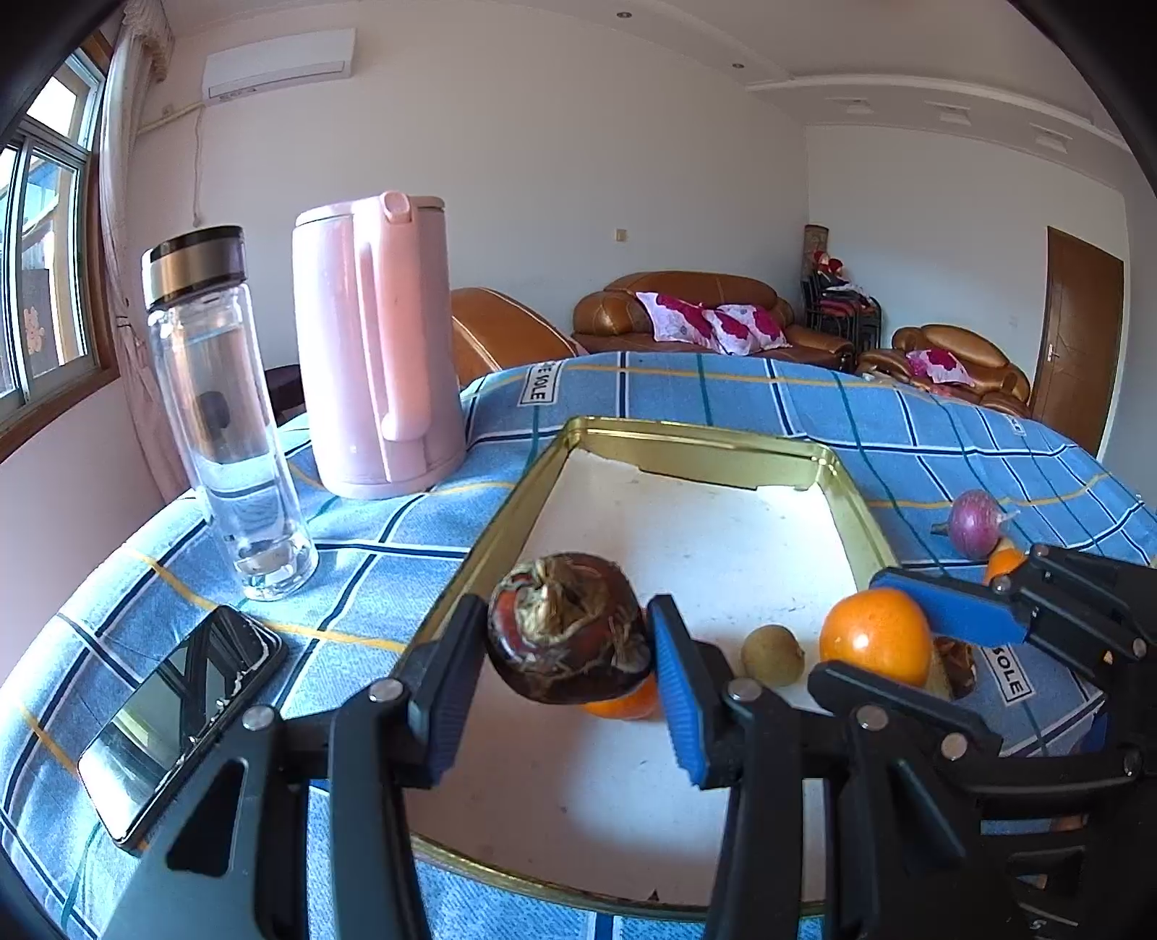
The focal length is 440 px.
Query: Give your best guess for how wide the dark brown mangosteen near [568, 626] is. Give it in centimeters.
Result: Best guess: 3.9 centimeters.
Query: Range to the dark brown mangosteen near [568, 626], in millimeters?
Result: 100 millimeters.
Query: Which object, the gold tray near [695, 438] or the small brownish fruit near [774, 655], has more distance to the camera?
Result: The gold tray is further.
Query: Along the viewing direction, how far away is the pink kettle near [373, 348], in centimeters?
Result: 25.1 centimeters from the camera.
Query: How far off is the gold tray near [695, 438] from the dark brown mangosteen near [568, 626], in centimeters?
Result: They're about 23.6 centimeters apart.
